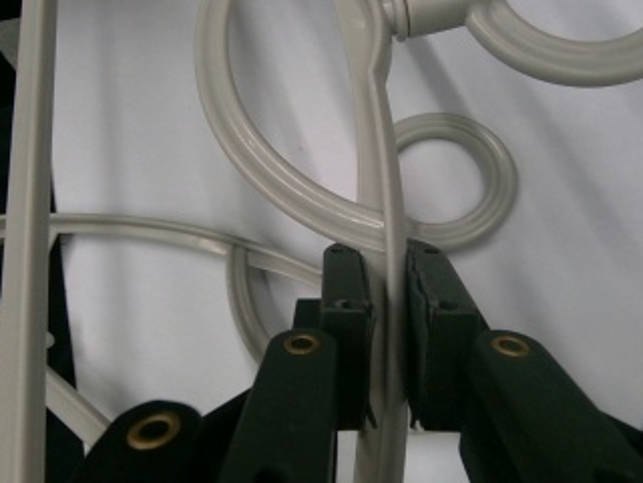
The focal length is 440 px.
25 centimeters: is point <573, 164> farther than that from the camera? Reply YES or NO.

NO.

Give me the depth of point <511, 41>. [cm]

9.4 centimeters.

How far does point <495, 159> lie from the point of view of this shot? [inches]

7.1 inches.

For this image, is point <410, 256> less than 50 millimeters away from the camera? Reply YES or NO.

NO.

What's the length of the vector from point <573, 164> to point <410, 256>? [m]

0.125 meters.

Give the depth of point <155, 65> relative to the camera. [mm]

249 millimeters.

